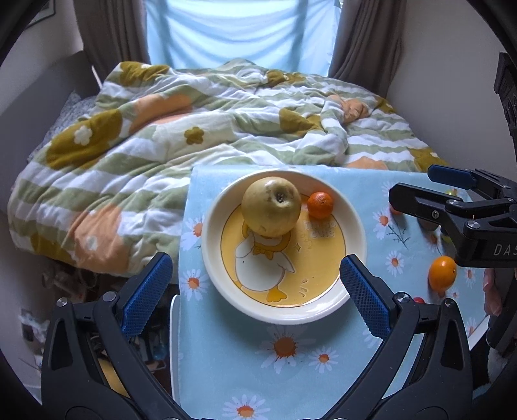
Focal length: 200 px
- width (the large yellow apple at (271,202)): 6.8 cm
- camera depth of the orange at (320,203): 25.0 cm
